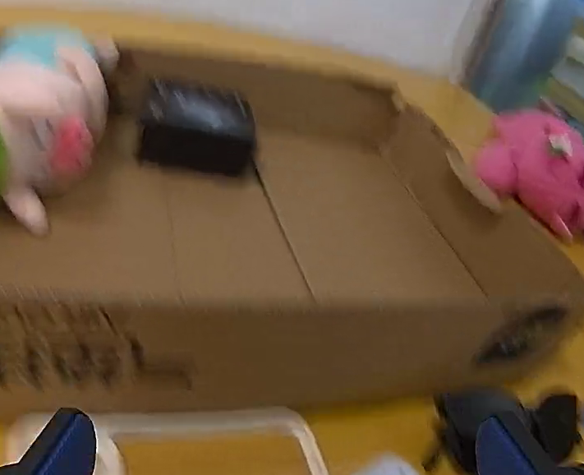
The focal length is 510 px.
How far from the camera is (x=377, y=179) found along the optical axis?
517 millimetres

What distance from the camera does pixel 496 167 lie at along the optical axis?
2.036 feet

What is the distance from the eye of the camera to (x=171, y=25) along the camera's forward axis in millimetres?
837

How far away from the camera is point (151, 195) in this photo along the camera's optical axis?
14.67 inches

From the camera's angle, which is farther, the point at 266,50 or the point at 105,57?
the point at 266,50

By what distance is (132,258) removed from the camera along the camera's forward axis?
0.312 m

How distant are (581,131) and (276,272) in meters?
0.859

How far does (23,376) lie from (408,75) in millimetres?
1006

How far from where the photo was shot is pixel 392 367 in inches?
10.08

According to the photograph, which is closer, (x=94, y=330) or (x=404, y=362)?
(x=94, y=330)

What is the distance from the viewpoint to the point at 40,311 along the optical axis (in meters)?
0.165

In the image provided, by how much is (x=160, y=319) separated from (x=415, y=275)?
0.848 feet

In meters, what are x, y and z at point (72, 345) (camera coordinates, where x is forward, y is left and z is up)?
(0.179, 0.085, -0.041)

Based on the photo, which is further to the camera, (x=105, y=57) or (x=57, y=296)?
(x=105, y=57)

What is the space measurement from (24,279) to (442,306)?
233mm

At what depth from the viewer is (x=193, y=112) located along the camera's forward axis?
1.352 ft

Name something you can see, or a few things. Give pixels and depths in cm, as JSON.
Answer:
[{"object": "pale plush pig", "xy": [29, 132], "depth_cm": 27.7}, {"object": "small black box", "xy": [199, 123], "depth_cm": 40.1}]

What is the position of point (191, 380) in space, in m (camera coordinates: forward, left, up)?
(0.214, 0.044, -0.063)
